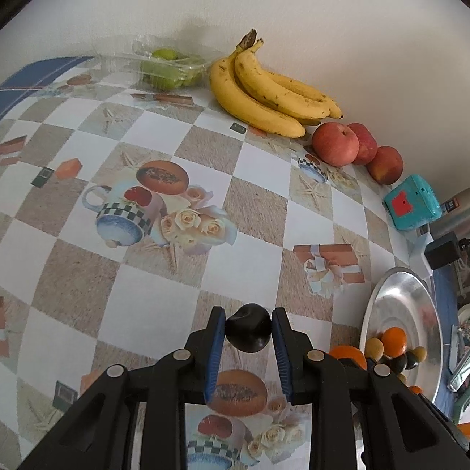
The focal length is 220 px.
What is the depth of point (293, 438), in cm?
14.3
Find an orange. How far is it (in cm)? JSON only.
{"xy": [393, 338], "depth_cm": 19.7}
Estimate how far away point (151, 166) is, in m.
0.192
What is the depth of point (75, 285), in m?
0.130
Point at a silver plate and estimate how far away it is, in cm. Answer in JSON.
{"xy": [401, 300], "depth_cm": 25.6}
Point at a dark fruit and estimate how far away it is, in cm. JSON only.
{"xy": [248, 328], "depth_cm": 11.3}
